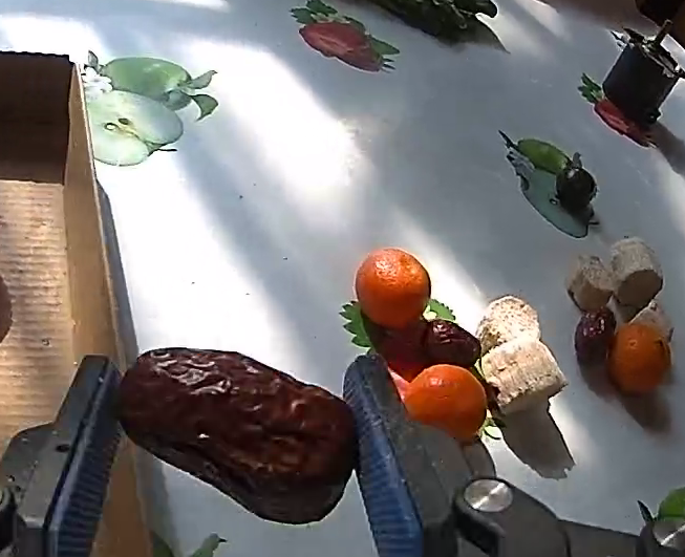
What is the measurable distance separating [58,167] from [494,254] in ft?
0.73

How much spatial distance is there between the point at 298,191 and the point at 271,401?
214 mm

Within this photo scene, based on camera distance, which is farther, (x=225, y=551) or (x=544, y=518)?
(x=225, y=551)

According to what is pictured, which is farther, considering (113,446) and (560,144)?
(560,144)

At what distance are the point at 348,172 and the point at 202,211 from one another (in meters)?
0.09

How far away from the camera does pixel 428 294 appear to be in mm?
274

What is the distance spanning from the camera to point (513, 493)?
0.277 feet

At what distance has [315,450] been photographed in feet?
0.35

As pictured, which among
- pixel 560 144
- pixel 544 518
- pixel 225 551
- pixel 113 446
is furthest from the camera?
pixel 560 144

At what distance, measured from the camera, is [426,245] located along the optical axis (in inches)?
12.65

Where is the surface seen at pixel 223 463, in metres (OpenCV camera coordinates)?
(-0.019, 0.032, 0.105)

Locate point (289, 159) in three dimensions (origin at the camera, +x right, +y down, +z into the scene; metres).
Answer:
(-0.027, -0.060, 0.324)

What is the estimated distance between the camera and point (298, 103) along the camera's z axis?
0.36m

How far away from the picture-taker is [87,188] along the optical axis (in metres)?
0.23

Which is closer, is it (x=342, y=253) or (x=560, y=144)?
(x=342, y=253)

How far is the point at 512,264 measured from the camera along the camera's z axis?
1.107ft

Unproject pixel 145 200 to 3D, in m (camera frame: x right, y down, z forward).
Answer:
(-0.087, -0.034, 0.274)

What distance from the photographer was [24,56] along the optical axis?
0.25m

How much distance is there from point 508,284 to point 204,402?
0.806ft

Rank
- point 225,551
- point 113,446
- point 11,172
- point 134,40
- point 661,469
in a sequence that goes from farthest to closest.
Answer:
point 134,40 > point 661,469 > point 11,172 > point 225,551 > point 113,446

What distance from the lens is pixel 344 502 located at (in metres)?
0.22

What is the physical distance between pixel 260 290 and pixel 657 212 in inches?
12.69

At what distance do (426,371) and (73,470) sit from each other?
179 millimetres
